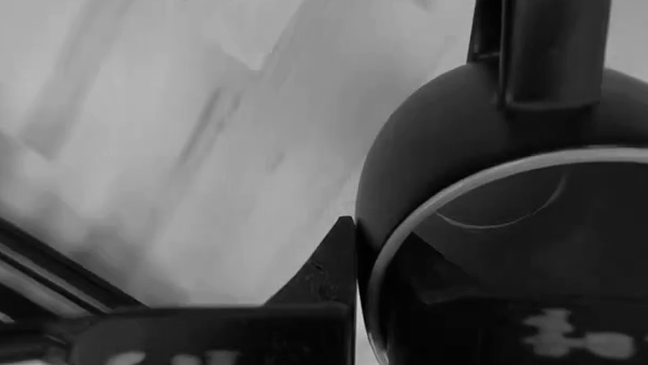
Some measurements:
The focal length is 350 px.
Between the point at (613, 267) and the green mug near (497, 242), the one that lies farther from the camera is the green mug near (497, 242).
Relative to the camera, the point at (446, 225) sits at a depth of 5 in.
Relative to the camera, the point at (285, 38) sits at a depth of 9 in.
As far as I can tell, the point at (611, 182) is 4 in from the camera.
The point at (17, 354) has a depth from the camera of 8 in.
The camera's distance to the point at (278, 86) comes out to 9 in.
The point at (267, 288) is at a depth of 11 in.
